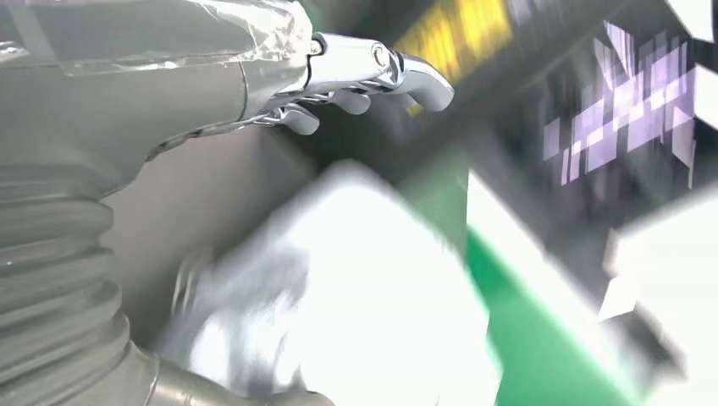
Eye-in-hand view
<question>Give me the range from the camera to point <358, 27>.
a) 27.8 cm b) 48.8 cm c) 15.8 cm d) 85.8 cm</question>
<answer>a) 27.8 cm</answer>
<question>Please tell me the depth of point <137, 329> as seen from the camera.
a) 29.2 cm b) 47.1 cm c) 76.0 cm d) 18.1 cm</question>
<answer>d) 18.1 cm</answer>
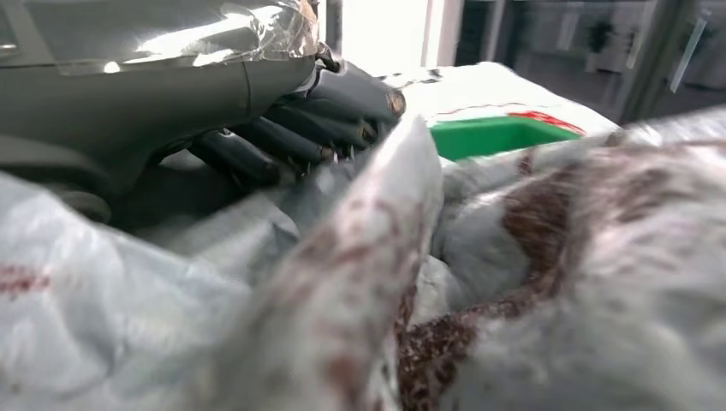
<question>Give me the range from the camera to point <646, 93>.
a) 887.2 cm b) 446.9 cm c) 225.1 cm</question>
<answer>c) 225.1 cm</answer>
<question>Please tell me the depth of point <481, 137> as seen from the camera.
a) 14.6 cm b) 28.5 cm</question>
<answer>b) 28.5 cm</answer>
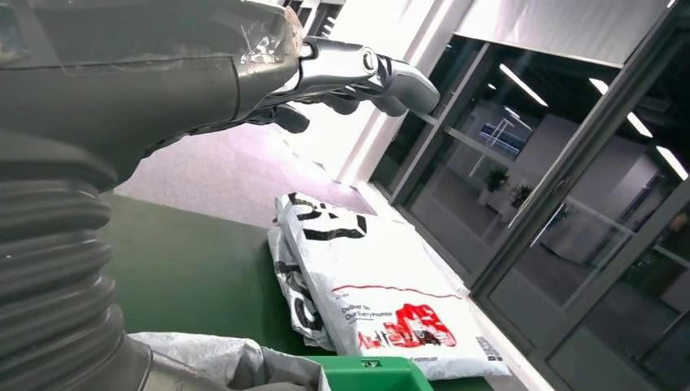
<question>Give me the range from the camera to point <500, 280>.
a) 125.8 cm b) 268.3 cm</question>
<answer>b) 268.3 cm</answer>
<question>Please tell me the depth of point <321, 347> as seen from the camera.
a) 21.2 cm b) 45.6 cm c) 9.9 cm</question>
<answer>b) 45.6 cm</answer>
